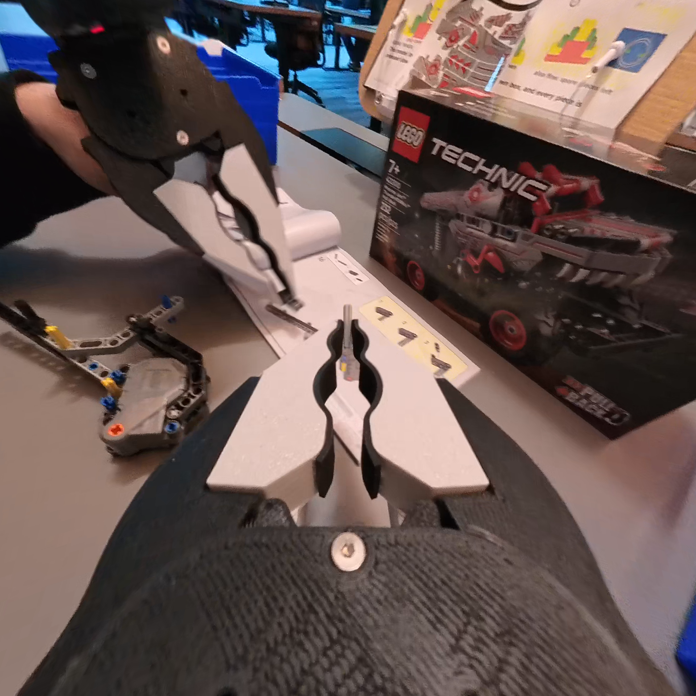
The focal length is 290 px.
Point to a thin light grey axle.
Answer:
(347, 320)

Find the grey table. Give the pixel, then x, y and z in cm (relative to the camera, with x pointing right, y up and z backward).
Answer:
(75, 527), at (-13.4, -8.8, -14.4)

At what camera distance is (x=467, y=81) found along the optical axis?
0.959 feet

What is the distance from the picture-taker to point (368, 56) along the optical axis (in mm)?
369

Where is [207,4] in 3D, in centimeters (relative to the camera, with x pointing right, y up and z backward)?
(-127.8, 312.1, -265.6)

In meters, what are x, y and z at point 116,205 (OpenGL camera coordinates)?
(-0.263, 0.162, -0.331)

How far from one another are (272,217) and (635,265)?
215 millimetres

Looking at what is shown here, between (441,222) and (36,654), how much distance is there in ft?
1.055

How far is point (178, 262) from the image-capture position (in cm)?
28.0

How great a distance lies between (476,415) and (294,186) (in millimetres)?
427

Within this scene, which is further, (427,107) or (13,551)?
(427,107)

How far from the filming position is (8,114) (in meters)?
0.171

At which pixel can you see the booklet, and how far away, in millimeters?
(339,290), 277 millimeters

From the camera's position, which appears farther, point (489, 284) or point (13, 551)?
point (489, 284)

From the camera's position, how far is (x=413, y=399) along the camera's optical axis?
8.6 centimetres

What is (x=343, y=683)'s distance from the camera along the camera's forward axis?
37 millimetres

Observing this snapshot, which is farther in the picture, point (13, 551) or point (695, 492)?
point (695, 492)

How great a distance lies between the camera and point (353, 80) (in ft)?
14.344

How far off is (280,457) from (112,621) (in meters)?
0.035

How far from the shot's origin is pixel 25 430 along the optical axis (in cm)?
17.0
